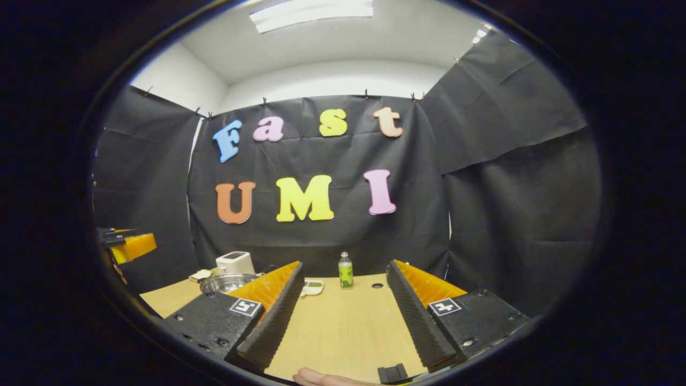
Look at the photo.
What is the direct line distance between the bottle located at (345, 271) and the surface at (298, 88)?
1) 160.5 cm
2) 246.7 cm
1)
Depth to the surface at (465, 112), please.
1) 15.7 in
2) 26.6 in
2)
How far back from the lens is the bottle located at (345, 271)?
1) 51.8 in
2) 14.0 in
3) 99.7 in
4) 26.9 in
4)
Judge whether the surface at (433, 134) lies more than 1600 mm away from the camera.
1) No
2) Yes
1)
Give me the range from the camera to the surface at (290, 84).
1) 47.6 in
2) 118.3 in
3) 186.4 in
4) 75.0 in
1)
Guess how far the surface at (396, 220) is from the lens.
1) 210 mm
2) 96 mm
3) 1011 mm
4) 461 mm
3)
